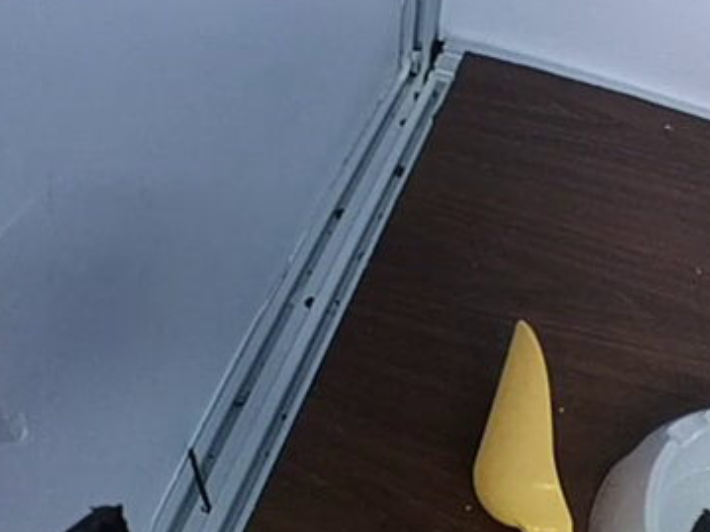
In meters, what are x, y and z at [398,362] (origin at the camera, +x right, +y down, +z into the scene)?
(0.027, 0.061, 0.414)

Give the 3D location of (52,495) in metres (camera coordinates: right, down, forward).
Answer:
(-0.129, 0.098, 0.254)

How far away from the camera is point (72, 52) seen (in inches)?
7.97

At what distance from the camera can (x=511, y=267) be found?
17.91 inches

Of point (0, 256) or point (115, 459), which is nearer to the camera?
point (0, 256)

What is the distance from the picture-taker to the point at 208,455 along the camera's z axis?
1.216 feet

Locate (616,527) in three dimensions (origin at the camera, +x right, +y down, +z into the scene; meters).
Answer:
(0.136, 0.141, 0.318)

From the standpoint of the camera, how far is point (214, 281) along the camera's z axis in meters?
0.356

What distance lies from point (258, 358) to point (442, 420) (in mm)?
118

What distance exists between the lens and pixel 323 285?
44.5cm

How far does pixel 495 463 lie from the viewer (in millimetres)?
325

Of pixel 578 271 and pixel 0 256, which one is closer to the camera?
pixel 0 256

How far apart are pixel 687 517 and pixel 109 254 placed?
0.339 m

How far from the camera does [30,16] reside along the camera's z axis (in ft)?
0.586

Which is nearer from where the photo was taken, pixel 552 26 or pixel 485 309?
pixel 485 309

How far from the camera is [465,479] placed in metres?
0.368

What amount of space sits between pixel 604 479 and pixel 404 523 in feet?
0.395

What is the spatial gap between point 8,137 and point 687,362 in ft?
1.343

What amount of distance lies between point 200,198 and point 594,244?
0.954ft

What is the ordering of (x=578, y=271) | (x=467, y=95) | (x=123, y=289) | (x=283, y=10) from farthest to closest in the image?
1. (x=467, y=95)
2. (x=578, y=271)
3. (x=283, y=10)
4. (x=123, y=289)

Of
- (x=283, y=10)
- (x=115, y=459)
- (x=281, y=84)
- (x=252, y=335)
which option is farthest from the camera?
(x=252, y=335)

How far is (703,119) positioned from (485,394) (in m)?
0.356

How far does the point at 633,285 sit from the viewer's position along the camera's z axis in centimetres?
44.2
